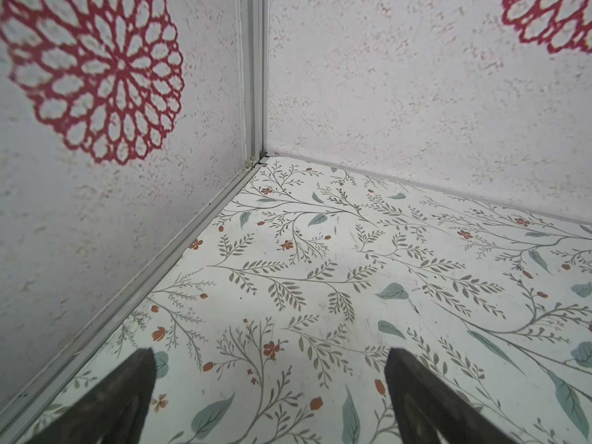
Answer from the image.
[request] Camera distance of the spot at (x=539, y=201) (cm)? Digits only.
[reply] 41.0
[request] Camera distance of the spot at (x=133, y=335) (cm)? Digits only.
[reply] 19.7
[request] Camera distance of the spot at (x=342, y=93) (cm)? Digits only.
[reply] 40.9
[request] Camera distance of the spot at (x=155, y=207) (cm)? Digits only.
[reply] 30.1
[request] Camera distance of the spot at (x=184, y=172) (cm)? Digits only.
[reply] 33.8
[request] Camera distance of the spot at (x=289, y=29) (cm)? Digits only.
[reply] 38.0
